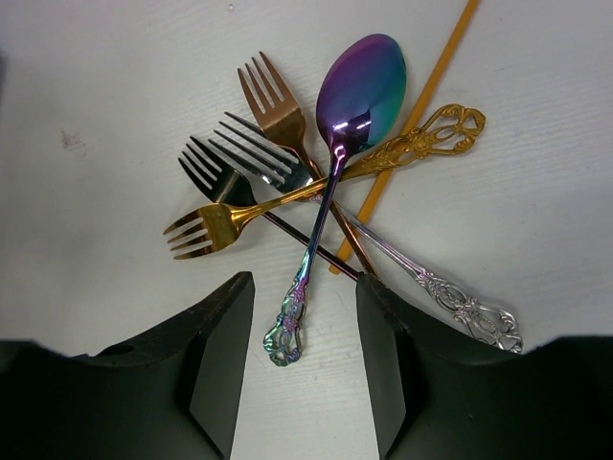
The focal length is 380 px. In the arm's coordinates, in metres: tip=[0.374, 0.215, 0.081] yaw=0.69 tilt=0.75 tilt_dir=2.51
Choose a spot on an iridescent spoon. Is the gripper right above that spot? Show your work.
Iridescent spoon: pixel (360, 86)
Spot straight below the gripper: (334, 247)
Offset right in the image ≈ 0.016 m
Offset up in the image ≈ 0.085 m
Image right, in the arm's axes = (cos(yaw), sin(yaw)) = (cos(0.69), sin(0.69)) = (0.771, 0.637)
Image up, in the arm's axes = (-sin(yaw), cos(yaw)) = (-0.637, 0.771)
Move = offset right * image right + offset up * image up = 0.016 * (0.771, 0.637) + 0.085 * (-0.637, 0.771) = (-0.042, 0.076) m
Goal = tip + move = (0.374, 0.215) + (-0.042, 0.076) = (0.332, 0.291) m
Length of the move = sqrt((-0.042)^2 + 0.076^2) = 0.087 m
Lined up (within 0.02 m)? 0.087 >= 0.02, so no
